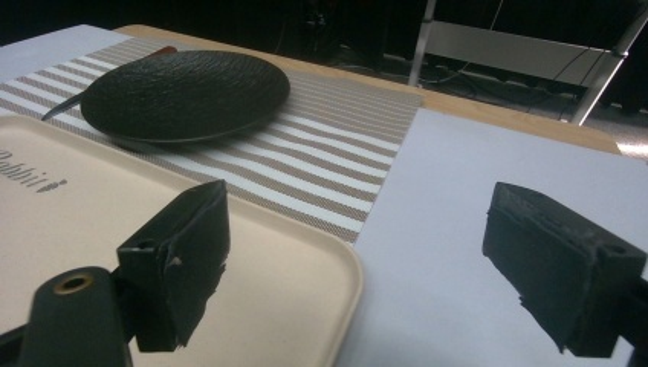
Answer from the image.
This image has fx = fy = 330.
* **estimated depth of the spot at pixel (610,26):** 1.514 m.
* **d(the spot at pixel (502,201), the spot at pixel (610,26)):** 2.041 m.
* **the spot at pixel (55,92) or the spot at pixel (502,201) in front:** The spot at pixel (502,201).
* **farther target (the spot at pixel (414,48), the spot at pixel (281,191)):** The spot at pixel (414,48).
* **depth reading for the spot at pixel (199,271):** 0.076 m.
